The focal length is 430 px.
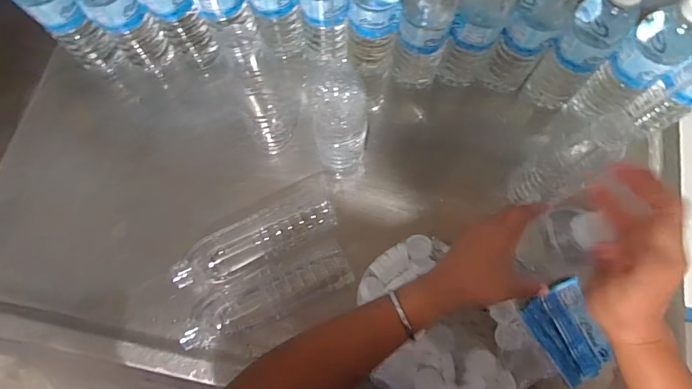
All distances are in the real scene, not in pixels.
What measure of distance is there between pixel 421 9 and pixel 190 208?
19.17 inches

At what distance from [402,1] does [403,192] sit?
0.260 m

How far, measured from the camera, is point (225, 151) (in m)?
0.748

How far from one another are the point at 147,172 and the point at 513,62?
57.2 centimetres

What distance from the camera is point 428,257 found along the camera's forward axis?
0.532m

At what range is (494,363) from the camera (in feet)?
1.616

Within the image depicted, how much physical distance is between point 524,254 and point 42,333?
555 millimetres

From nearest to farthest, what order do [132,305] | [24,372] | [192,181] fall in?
1. [24,372]
2. [132,305]
3. [192,181]

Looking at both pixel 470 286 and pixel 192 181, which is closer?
pixel 470 286

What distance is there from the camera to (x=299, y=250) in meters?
0.501

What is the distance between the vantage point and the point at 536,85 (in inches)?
23.07

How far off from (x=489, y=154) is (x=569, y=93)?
129mm

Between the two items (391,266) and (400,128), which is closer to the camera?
(391,266)

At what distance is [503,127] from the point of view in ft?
2.042

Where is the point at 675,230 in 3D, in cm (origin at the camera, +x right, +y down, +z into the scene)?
(24.7, 2.7, 32.4)

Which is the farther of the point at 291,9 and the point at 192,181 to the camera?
the point at 192,181

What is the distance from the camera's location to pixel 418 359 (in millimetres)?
485

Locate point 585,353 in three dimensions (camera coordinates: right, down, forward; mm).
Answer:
(279, 185, 505)

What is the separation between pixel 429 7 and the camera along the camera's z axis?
1.537ft

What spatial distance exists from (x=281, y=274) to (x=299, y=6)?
1.056 ft

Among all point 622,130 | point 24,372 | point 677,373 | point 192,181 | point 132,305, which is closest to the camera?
point 677,373

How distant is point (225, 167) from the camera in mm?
753

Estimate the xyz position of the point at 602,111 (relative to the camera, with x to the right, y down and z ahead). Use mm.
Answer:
(343, -111, 577)
